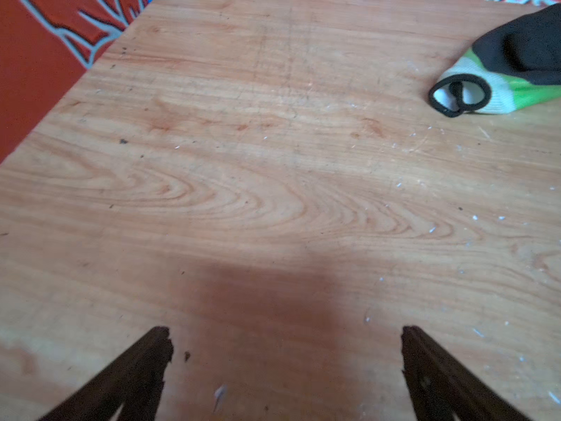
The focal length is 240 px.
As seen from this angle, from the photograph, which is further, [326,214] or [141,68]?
[141,68]

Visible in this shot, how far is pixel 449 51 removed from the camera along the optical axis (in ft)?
0.831

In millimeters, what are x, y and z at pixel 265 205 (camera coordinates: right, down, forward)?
(-11, -3, 171)

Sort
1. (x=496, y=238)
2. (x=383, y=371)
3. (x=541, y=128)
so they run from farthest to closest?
(x=541, y=128) → (x=496, y=238) → (x=383, y=371)

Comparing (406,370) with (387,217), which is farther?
(387,217)

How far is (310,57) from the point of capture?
251 millimetres

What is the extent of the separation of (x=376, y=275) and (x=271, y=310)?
0.068 meters

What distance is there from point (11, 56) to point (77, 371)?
0.262 meters

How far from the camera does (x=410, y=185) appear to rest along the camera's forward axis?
177 mm

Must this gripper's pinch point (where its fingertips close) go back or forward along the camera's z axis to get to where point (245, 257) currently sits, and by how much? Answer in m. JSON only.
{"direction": "forward", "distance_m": 0.058}

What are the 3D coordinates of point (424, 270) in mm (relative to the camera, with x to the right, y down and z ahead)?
(91, 35, 150)

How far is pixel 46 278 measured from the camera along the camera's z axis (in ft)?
0.492

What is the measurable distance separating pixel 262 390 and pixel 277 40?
305 mm

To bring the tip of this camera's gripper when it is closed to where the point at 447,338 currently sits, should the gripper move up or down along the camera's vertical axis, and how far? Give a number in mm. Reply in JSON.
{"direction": "down", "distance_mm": 19}

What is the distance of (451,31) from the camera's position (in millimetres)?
273

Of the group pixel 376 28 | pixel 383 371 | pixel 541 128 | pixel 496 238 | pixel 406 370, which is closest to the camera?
pixel 406 370

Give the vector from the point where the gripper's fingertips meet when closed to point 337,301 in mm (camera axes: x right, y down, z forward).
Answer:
(34, 2, 46)

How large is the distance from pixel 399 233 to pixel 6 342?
244 mm

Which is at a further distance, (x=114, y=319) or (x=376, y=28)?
(x=376, y=28)

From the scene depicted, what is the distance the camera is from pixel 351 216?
166 mm

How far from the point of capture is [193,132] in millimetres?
204

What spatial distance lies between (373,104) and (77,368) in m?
0.275

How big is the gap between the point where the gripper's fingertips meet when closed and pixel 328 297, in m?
0.055

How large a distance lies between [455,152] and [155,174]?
241mm

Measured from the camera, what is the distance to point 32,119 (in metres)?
0.222

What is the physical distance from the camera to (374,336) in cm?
13.4

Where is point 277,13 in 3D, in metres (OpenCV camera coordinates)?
(-0.004, -0.233, 0.292)
